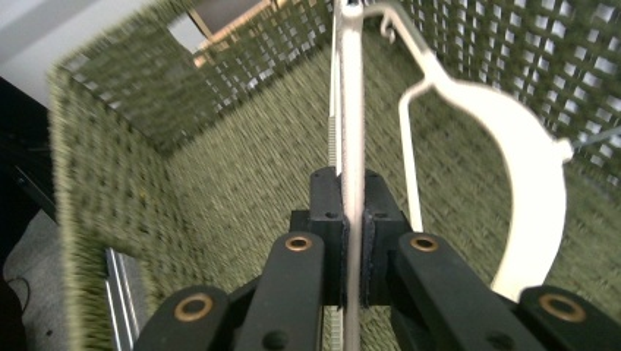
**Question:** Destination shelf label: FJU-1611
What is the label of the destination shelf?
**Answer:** The destination shelf label is FJU-1611.

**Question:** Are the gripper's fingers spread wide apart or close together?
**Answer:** The gripper's fingers are close together.

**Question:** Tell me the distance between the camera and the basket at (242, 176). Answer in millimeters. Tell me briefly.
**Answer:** Roughly 277 mm from the viewpoint.

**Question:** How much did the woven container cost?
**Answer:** The photo can't show that.

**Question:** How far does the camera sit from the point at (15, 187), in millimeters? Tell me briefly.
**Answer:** Roughly 1013 mm.

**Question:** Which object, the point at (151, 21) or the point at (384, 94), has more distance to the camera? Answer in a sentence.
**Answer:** It would be the point at (384, 94).

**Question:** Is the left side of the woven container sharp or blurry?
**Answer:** The left side of the woven container looks blurry.

